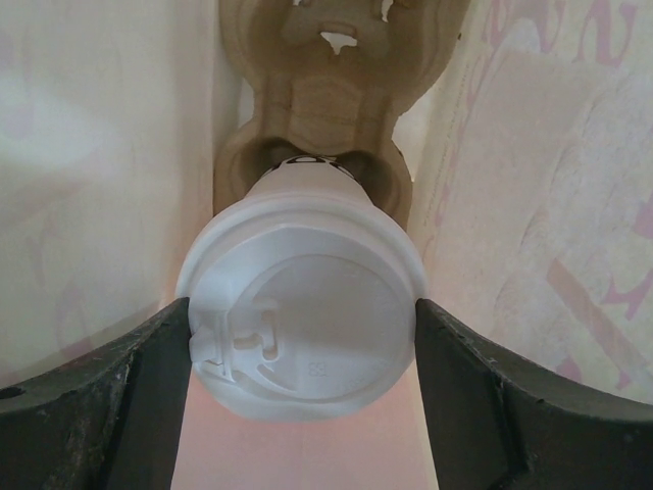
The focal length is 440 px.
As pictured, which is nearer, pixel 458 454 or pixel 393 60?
pixel 458 454

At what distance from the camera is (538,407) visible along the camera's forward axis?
6.8cm

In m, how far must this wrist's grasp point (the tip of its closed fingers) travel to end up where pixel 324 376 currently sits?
0.023

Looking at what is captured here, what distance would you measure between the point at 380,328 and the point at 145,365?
0.068 m

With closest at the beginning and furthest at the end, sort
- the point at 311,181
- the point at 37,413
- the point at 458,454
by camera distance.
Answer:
the point at 37,413, the point at 458,454, the point at 311,181

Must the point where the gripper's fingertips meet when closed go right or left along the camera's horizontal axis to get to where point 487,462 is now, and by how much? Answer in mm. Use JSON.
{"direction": "right", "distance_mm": 38}

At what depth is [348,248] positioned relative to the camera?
12.5 cm

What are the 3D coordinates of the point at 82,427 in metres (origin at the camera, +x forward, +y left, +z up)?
(0.071, 0.040, -0.030)

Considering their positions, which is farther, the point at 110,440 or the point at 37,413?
the point at 110,440

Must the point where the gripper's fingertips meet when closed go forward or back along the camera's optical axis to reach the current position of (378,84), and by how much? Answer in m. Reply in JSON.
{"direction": "forward", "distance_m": 0.098}

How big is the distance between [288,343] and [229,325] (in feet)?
0.062

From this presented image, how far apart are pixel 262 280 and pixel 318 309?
0.062 ft

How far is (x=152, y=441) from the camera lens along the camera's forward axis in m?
0.102

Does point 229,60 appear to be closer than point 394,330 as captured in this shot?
No

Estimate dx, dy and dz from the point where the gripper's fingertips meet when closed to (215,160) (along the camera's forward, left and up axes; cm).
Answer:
(10.3, 5.7, 7.0)

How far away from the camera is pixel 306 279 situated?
0.128 meters

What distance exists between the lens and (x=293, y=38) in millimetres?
238

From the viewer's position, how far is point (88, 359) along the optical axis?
0.093 meters

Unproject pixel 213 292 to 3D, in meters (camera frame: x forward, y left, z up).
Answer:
(0.128, 0.033, -0.014)

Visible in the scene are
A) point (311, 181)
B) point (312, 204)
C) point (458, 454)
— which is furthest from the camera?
point (311, 181)

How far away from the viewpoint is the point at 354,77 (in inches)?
9.67

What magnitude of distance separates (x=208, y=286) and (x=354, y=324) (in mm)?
45

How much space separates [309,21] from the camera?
0.774 feet

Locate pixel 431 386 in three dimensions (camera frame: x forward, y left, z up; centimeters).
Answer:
(12.6, -3.0, -4.0)

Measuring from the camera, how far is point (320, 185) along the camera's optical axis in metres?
0.145

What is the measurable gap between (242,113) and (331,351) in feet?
0.540
